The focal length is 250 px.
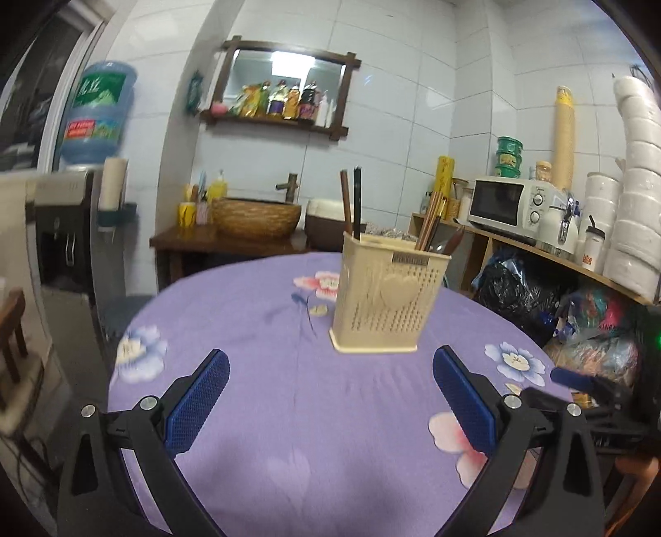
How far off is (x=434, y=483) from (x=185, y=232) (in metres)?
1.06

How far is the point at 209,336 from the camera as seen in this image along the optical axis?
0.31m

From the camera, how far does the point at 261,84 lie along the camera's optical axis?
0.96 m

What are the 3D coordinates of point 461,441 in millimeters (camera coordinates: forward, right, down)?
(199, 136, 171)

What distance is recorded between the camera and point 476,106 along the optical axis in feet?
3.51

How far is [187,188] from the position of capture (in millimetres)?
1061

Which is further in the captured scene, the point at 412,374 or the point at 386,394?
the point at 412,374

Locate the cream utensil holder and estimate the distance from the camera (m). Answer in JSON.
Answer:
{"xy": [389, 301], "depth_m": 0.321}

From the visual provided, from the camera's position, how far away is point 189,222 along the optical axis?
101.3 cm

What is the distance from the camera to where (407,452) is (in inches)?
7.40

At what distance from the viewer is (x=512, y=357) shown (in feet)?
1.20

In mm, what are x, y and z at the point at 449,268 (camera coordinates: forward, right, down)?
(1361, 684, -53)

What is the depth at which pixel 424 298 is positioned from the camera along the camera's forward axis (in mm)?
332

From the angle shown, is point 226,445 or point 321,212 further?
point 321,212

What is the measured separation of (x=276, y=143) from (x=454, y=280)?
1.21m

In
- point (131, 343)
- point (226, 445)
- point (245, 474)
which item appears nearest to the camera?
point (245, 474)

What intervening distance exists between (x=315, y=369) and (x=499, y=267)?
2.728ft

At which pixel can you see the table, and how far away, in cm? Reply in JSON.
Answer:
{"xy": [255, 413], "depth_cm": 21.1}

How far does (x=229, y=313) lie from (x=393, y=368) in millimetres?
258
